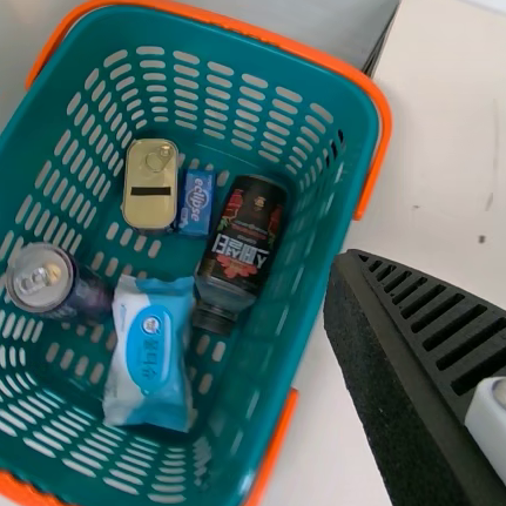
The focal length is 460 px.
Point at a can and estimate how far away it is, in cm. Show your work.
Position in the image: (47, 285)
Endpoints: (44, 317), (75, 262)
Size in the image = √((75 − 44)² + (317 − 262)²) = 63 px
Physical size ≈ 4.8 cm
Depth = focal length × physical size / size in the image = 460 × 4.8 / 63 = 35.0 cm
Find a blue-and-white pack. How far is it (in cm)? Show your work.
Position in the image: (147, 391)
Endpoints: (147, 423), (152, 280)
Size in the image = √((152 − 147)² + (423 − 280)²) = 143 px
Physical size ≈ 13.8 cm
Depth = focal length × physical size / size in the image = 460 × 13.8 / 143 = 44.4 cm
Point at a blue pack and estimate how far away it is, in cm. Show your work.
Position in the image: (196, 197)
Endpoints: (191, 236), (200, 170)
Size in the image = √((200 − 191)² + (236 − 170)²) = 67 px
Physical size ≈ 7.6 cm
Depth = focal length × physical size / size in the image = 460 × 7.6 / 67 = 52.2 cm
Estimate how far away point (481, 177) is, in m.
0.387
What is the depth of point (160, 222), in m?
0.471
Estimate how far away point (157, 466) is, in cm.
37.9
